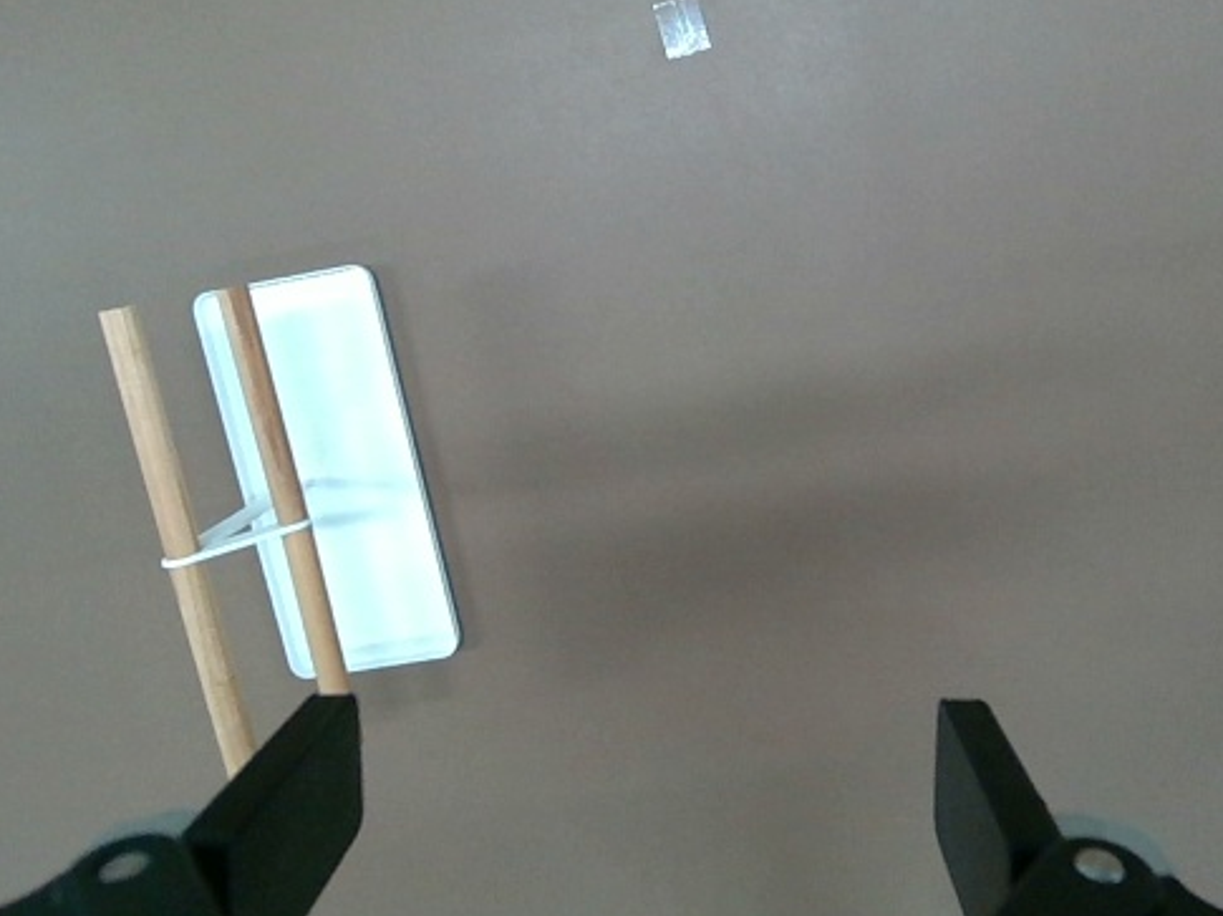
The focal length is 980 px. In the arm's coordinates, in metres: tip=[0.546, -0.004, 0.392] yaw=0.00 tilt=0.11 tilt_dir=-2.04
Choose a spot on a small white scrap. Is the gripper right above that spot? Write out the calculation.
Small white scrap: pixel (682, 21)
Spot straight below the gripper: (730, 328)
Error right in the picture ≈ -0.024 m
Error up in the picture ≈ 0.168 m
Picture right, in the arm's axes = (cos(yaw), sin(yaw)) = (cos(0.00), sin(0.00)) = (1.000, 0.000)
Picture up, in the arm's axes = (-sin(yaw), cos(yaw)) = (0.000, 1.000)
Move = error right · picture right + error up · picture up = -0.024 · (1.000, 0.000) + 0.168 · (0.000, 1.000) = (-0.024, 0.168) m
Goal = tip + move = (0.546, -0.004) + (-0.024, 0.168) = (0.522, 0.164) m
Distance to move = √((-0.024)² + 0.168²) = 0.170 m
Lined up (within 0.02 m)? 0.170 ≥ 0.02, so no
